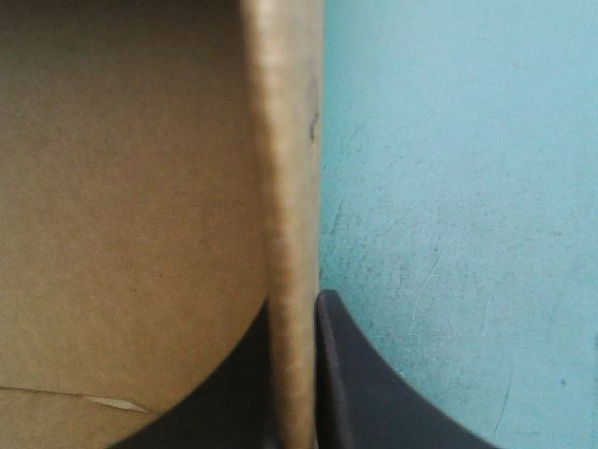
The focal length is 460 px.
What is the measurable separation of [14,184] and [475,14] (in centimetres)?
40.4

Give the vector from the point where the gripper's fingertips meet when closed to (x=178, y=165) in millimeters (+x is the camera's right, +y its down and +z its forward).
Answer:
(-45, -46, 48)

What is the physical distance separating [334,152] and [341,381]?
0.325m

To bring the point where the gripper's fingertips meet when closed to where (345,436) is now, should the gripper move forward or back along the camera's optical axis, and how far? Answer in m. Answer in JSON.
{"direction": "back", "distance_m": 0.058}

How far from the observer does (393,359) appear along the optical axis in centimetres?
32.6

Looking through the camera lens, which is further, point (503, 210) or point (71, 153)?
point (503, 210)

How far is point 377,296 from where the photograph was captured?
0.345 metres

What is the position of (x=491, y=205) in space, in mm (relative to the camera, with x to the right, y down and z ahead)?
(148, 2, 357)

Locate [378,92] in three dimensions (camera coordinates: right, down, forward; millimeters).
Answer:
(72, -99, 412)

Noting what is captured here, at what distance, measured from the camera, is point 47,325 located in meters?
0.193

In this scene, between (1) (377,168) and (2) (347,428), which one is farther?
(1) (377,168)

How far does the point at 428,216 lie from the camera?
36.1cm

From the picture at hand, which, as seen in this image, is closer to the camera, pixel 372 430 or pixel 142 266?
pixel 372 430

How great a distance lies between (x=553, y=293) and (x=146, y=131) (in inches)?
11.63

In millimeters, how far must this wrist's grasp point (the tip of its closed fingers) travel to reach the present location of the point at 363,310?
230

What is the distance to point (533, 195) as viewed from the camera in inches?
13.95

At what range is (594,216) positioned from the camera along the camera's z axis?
341 mm

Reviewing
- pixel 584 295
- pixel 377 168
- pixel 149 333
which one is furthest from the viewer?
pixel 377 168

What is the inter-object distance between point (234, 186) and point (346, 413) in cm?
11.1

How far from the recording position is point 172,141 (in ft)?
0.553

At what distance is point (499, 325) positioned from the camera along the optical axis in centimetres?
32.3

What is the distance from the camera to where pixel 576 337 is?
313mm

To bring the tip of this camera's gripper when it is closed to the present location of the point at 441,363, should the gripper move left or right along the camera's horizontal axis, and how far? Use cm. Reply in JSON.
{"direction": "right", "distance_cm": 9.8}

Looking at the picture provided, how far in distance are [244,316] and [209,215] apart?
0.042 m

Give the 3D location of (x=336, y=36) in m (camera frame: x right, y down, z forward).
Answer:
(0.037, -0.158, 0.442)

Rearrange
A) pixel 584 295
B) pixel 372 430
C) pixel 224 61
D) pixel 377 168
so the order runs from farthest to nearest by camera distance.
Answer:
pixel 377 168 > pixel 584 295 > pixel 224 61 > pixel 372 430

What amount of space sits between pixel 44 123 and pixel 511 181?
322 millimetres
